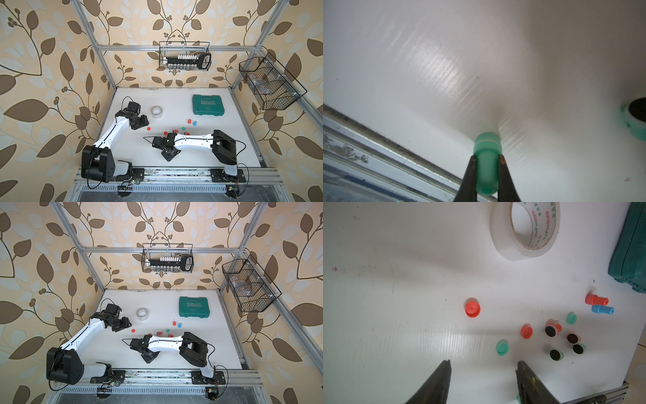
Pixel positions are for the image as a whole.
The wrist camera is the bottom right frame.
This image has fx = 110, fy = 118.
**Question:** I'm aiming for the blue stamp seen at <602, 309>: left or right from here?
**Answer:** right

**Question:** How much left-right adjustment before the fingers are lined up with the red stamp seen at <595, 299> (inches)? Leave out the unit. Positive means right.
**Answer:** 11.0

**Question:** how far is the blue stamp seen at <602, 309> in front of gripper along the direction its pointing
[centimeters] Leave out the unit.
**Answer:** 19.5

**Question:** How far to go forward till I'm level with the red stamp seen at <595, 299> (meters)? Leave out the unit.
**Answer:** 0.193

